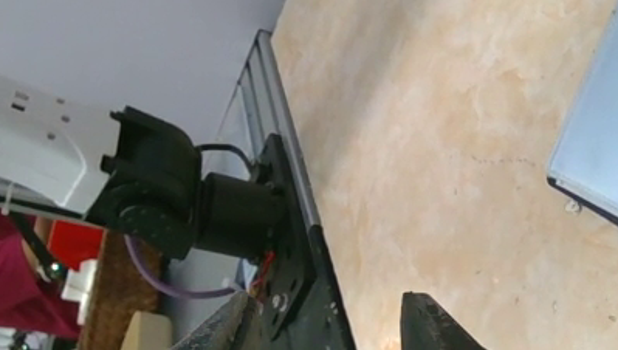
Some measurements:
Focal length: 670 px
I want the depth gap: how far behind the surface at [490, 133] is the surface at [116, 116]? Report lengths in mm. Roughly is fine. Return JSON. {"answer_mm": 180}
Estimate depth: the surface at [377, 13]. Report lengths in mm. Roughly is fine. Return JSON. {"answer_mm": 478}
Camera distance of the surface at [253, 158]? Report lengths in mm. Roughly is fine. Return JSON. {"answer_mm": 670}
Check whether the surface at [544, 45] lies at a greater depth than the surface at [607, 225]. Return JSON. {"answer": true}
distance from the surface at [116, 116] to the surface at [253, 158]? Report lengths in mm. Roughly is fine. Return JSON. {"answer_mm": 196}
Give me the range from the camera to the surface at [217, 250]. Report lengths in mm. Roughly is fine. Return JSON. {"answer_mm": 523}
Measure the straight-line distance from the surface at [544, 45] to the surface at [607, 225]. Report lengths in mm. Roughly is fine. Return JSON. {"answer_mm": 96}
